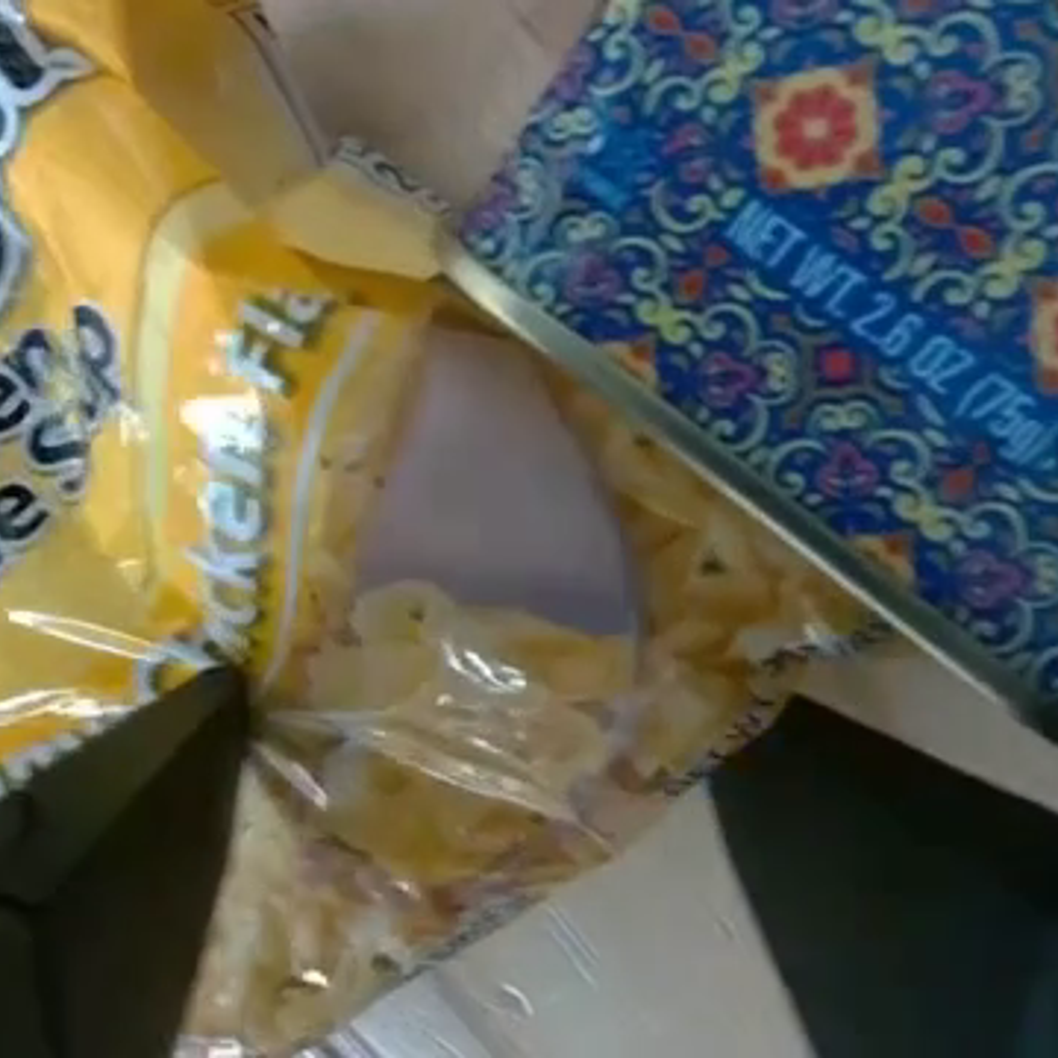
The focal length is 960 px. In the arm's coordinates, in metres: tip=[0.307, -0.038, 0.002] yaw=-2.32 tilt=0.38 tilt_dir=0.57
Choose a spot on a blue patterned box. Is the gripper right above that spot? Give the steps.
Blue patterned box: pixel (915, 351)
Where the gripper would land: (481, 704)
Gap right in the picture ≈ 0.036 m
Gap up in the picture ≈ 0.042 m
Picture right, in the arm's axes = (cos(yaw), sin(yaw)) = (cos(-2.32), sin(-2.32)) = (-0.681, -0.732)
Picture up, in the arm's axes = (-sin(yaw), cos(yaw)) = (0.732, -0.681)
Move = gap right · picture right + gap up · picture up = 0.036 · (-0.681, -0.732) + 0.042 · (0.732, -0.681) = (0.006, -0.055) m
Target = tip + move = (0.307, -0.038) + (0.006, -0.055) = (0.313, -0.093) m
Length of the move = √(0.006² + (-0.055)²) = 0.055 m
Lined up (within 0.02 m)? 0.055 ≥ 0.02, so no
